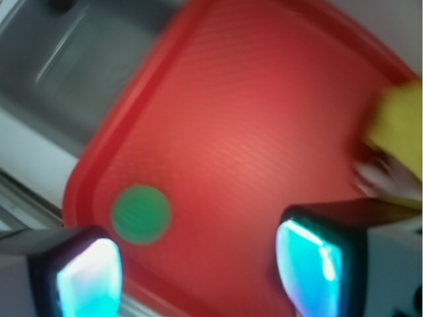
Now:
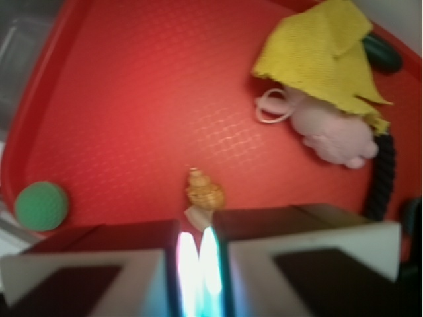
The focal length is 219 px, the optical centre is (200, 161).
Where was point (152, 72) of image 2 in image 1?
[261, 113]
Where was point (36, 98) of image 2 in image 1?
[132, 110]
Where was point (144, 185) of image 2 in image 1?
[231, 229]
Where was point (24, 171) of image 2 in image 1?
[97, 187]
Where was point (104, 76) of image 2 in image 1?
[209, 104]
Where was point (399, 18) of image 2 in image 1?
out of view
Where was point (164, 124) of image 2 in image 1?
[264, 169]
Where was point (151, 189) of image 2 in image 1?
[238, 234]
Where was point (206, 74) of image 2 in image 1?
[313, 127]
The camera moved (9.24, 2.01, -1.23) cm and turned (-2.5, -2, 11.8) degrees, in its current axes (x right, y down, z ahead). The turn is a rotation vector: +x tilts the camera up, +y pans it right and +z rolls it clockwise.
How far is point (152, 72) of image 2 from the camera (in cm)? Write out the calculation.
Same point in image 1: (261, 113)
Lens distortion: small
Without the rotation = (261, 113) rotated by (2.5, 2, -11.8) degrees = (258, 90)
Shift in x = 258 - 152 = 106 px
Pixels from centre = 258 - 200 = 58 px
Depth = (focal length * move right - pixels from centre * move ahead) / shift = (219 * 9.24 - 58 * (-1.23)) / 106 = (2023.56 - (-71.34)) / 106 = 2094.9 / 106 = 19.8 cm
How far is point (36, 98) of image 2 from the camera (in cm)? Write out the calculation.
Same point in image 1: (132, 110)
Lens distortion: too large to triangulate
Depth by eye ≈ 18.7 cm
